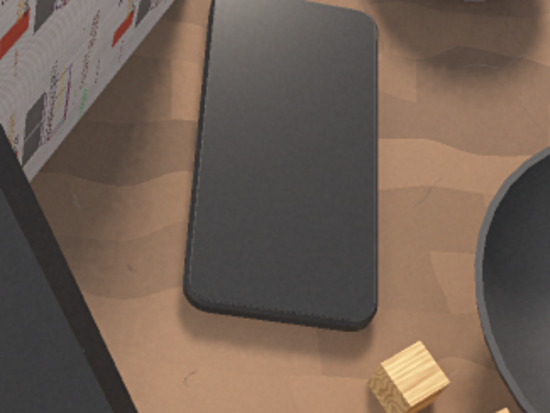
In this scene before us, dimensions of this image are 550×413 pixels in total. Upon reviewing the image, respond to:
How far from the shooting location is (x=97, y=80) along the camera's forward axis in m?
0.503

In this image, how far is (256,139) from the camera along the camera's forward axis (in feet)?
1.686

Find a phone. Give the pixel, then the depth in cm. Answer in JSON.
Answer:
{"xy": [286, 165], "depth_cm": 51.1}

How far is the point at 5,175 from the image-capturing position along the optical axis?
0.295 m

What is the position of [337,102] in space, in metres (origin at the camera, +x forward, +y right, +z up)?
(0.533, 0.026, 0.044)

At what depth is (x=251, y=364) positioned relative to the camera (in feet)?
1.550

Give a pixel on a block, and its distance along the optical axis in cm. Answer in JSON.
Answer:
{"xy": [408, 383], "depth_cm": 46.1}

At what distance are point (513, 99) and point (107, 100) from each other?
182 mm

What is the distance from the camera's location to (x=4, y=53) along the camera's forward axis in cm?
38.5

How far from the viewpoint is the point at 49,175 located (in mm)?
495

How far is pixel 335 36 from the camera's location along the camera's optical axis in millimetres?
551

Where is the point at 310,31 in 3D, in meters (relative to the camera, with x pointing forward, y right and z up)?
(0.549, 0.016, 0.076)

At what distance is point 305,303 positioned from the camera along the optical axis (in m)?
0.481
